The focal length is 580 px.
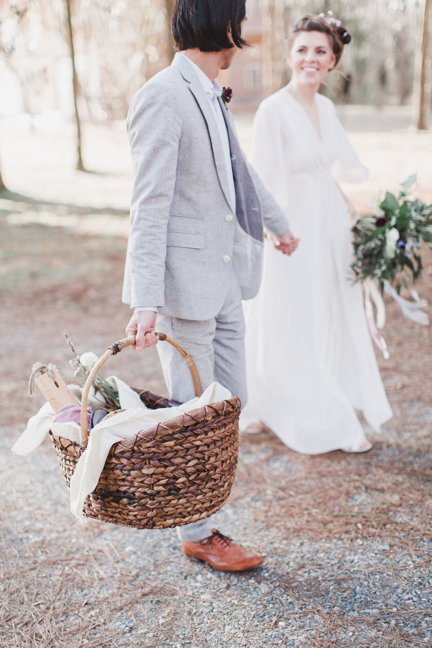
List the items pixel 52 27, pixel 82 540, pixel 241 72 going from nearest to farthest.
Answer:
pixel 82 540
pixel 52 27
pixel 241 72

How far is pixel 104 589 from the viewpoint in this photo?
7.82 ft

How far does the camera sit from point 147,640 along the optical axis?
82.2 inches

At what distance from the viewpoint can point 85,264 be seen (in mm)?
7809

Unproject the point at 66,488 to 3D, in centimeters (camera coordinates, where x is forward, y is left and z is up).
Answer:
(318, 82, -91)

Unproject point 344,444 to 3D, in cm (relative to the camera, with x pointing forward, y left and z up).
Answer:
(340, -76, -71)

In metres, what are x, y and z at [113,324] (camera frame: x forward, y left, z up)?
(5.96, 1.06, -0.01)

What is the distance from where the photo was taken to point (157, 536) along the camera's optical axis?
276cm

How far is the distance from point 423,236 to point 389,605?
1.92 meters

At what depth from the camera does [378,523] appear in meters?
2.71

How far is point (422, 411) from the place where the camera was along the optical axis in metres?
3.85

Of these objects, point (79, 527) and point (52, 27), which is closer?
point (79, 527)

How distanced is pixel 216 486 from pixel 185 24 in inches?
64.7

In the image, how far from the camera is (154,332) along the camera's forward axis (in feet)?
6.70

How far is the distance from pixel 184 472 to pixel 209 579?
0.78 meters

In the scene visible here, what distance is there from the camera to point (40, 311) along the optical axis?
21.3 ft

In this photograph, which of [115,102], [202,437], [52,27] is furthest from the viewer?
[115,102]

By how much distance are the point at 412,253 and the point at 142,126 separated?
1.85 m

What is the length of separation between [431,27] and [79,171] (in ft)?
38.7

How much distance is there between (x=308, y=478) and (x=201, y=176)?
1.82m

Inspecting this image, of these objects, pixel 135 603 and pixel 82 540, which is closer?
pixel 135 603

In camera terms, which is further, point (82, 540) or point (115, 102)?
point (115, 102)

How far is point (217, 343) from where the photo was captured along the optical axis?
244 cm
